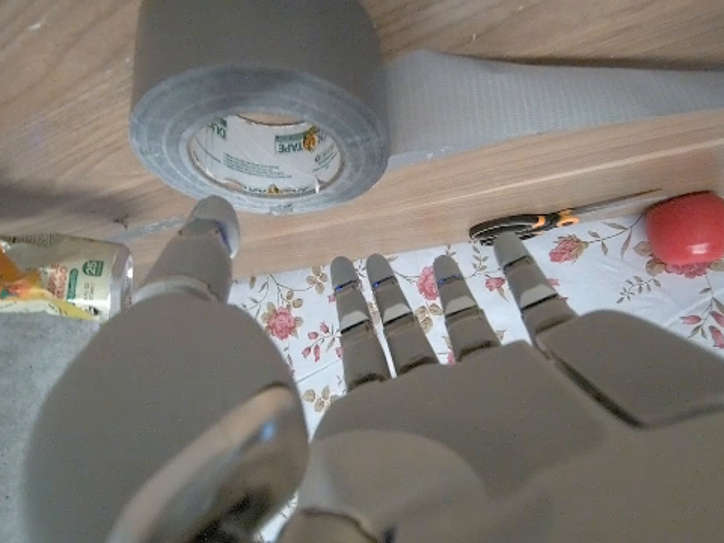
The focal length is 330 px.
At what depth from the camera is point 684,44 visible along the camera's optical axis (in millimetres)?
199

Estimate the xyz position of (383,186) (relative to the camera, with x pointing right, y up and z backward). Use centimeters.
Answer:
(2.1, 7.8, -34.0)

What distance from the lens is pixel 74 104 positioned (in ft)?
0.713

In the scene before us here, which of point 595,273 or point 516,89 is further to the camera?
point 595,273

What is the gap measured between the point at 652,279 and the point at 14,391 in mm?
1192

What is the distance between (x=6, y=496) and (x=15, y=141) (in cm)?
84.0

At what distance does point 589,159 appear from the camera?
0.311 meters

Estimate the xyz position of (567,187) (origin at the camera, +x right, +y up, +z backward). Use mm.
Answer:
(215, 80, -359)

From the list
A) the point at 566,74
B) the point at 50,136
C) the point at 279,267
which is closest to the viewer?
the point at 566,74

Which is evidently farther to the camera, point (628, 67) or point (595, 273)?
point (595, 273)

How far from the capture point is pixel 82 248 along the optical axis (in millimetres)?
269

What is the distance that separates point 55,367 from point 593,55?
110.2 centimetres

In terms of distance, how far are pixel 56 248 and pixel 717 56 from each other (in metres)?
0.472

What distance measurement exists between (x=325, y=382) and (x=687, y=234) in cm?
50.9

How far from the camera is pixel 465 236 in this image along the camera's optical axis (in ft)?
1.596

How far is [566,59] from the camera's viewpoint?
0.203 metres

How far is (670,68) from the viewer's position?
21.5 centimetres

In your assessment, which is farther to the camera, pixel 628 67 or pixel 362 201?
pixel 362 201

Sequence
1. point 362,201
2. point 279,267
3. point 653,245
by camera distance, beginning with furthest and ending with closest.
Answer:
point 279,267 → point 653,245 → point 362,201

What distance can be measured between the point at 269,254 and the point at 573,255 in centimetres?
44.4

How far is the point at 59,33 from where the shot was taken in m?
0.171

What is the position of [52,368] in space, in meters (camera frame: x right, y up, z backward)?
(-0.746, -0.216, -0.777)

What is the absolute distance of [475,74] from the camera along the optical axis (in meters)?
0.200
